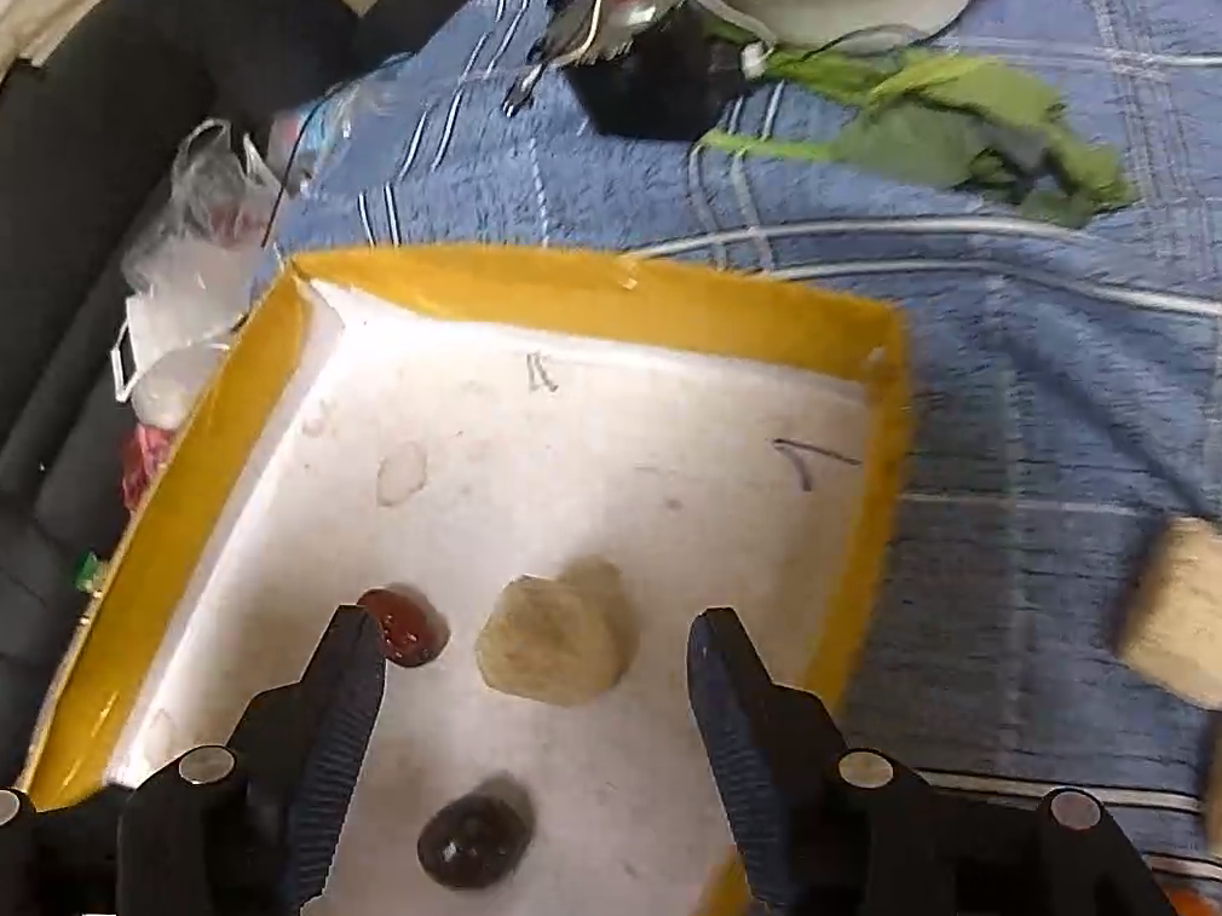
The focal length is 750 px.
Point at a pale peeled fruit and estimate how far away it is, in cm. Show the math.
Location: (548, 643)
Endpoints: (539, 700), (568, 578)
Apparent span = √((568 − 539)² + (700 − 578)²) = 125 px
True span ≈ 2.9 cm
Distance = focal length × true span / apparent span = 750 × 2.9 / 125 = 17.4 cm
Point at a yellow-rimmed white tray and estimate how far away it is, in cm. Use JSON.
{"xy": [448, 425], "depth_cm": 25.2}
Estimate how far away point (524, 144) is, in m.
0.27
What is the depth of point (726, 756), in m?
0.09
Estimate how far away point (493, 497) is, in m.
0.23
